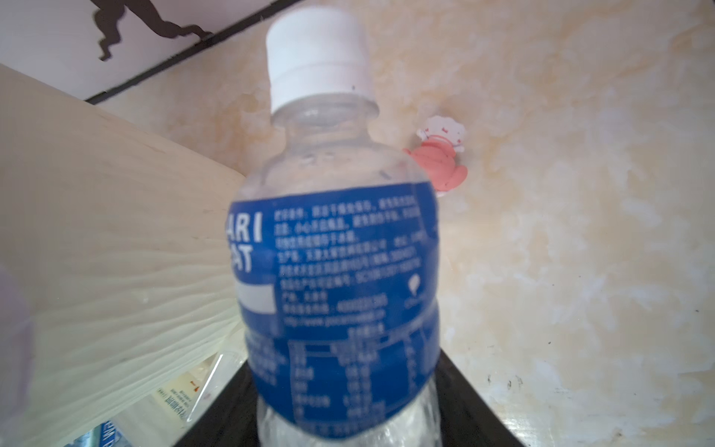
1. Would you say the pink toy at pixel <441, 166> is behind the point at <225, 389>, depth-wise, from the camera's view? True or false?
true
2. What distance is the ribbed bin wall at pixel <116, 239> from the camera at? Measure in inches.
5.5 inches
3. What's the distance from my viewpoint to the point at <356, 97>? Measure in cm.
6.8 centimeters
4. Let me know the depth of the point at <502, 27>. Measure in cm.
23.4 centimeters
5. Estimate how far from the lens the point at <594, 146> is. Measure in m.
0.204 meters
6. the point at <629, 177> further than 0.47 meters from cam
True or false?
false
